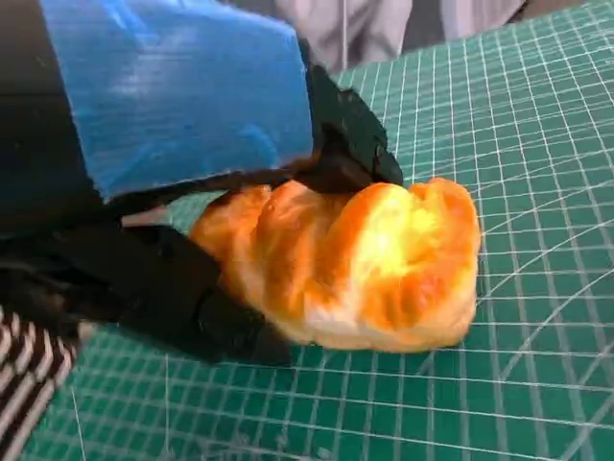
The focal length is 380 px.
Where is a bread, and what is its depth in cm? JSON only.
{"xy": [367, 269], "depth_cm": 11.2}
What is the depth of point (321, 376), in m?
0.14
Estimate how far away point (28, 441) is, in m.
0.17
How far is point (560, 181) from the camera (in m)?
0.15
